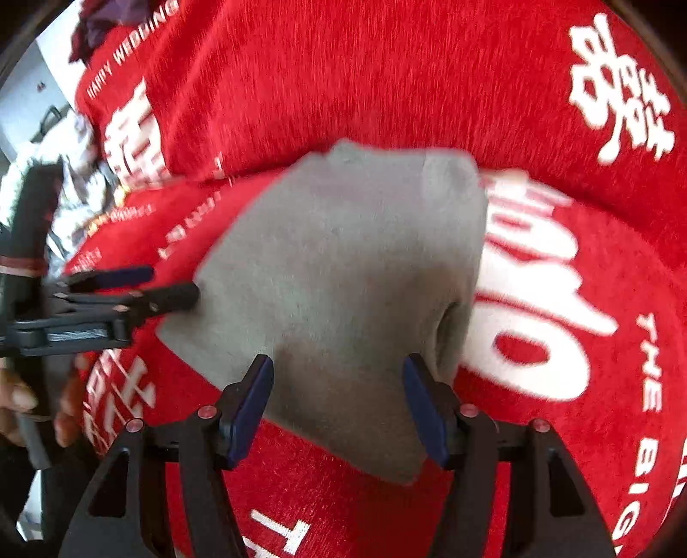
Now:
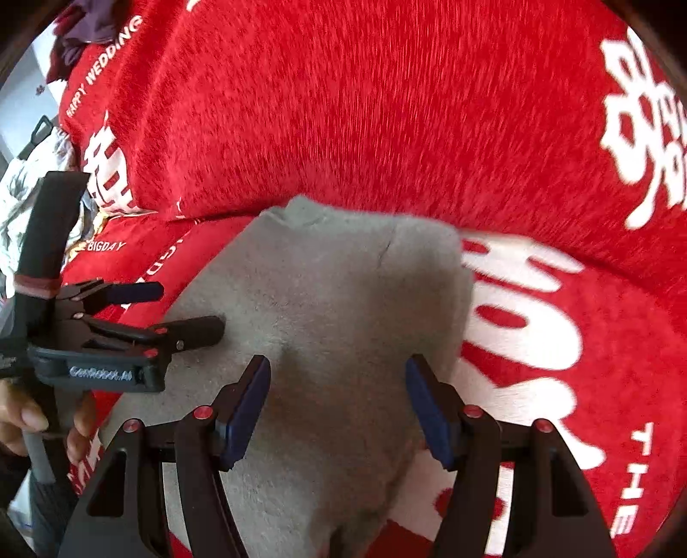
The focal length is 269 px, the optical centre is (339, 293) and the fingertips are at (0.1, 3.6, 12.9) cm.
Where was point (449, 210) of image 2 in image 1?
[464, 146]
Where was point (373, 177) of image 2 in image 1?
[406, 123]
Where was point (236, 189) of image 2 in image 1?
[286, 138]
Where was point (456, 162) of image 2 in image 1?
[466, 111]
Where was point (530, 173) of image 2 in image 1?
[520, 118]
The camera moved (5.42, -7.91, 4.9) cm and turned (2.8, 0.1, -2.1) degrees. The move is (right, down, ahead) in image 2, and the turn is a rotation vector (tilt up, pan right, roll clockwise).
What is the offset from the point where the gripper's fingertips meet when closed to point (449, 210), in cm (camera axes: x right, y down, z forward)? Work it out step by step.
In image 1: (464, 146)
Lens distortion: too large to triangulate
Depth ≈ 20.8 cm
Right of the camera ≈ 9.5 cm
Down from the camera ≈ -7.1 cm
Offset = (right, down, depth) − fingertips = (9.5, -7.1, 20.8) − (0.1, 3.6, 12.9) = (9.4, -10.7, 7.9) cm
Between the fingers? no
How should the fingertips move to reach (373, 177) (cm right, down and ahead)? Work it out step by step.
In image 1: (406, 123)
Lens distortion: too large to triangulate
Depth ≈ 20.8 cm
Right of the camera ≈ 2.9 cm
Down from the camera ≈ -9.7 cm
Offset = (right, down, depth) − fingertips = (2.9, -9.7, 20.8) − (0.1, 3.6, 12.9) = (2.8, -13.3, 7.9) cm
Between the fingers? no
